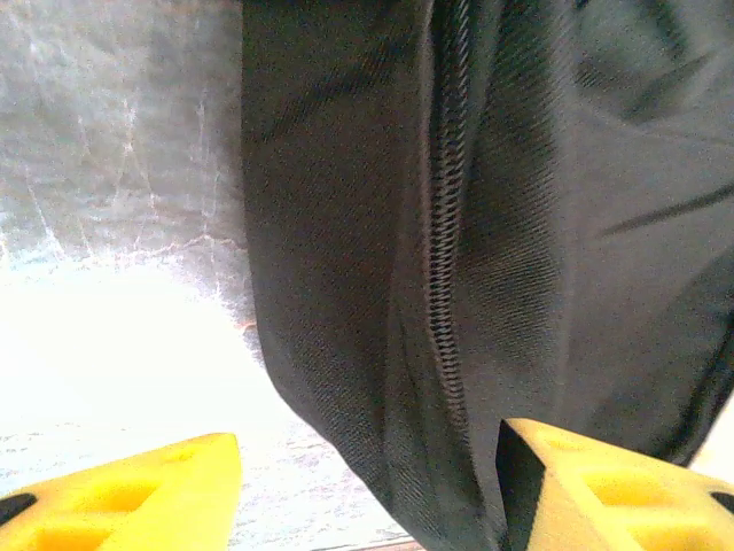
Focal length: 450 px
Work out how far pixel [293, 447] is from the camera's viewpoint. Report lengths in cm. Around 22 cm.
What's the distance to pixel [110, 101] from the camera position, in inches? Around 5 in.
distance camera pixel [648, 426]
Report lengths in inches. Around 10 in.
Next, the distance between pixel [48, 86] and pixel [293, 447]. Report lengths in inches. Around 7 in.
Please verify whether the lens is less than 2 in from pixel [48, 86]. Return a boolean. False
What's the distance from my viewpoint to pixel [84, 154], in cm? Around 14 cm.
